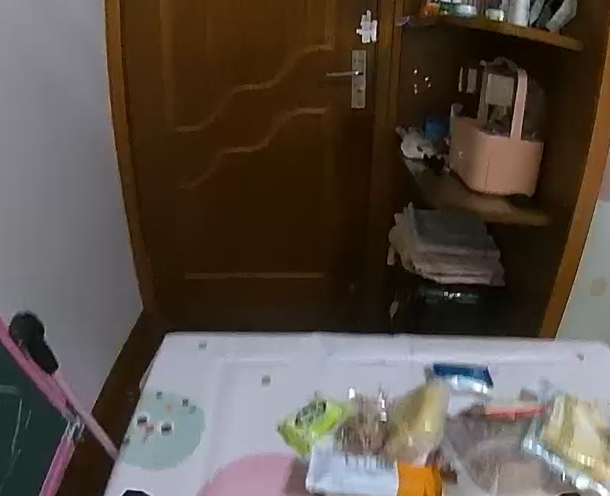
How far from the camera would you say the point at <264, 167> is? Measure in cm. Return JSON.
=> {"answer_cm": 156}
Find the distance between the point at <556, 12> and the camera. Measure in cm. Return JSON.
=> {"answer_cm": 83}
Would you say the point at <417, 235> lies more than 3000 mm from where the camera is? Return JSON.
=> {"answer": false}
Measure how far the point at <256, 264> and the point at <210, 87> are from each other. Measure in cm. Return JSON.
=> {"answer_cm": 66}
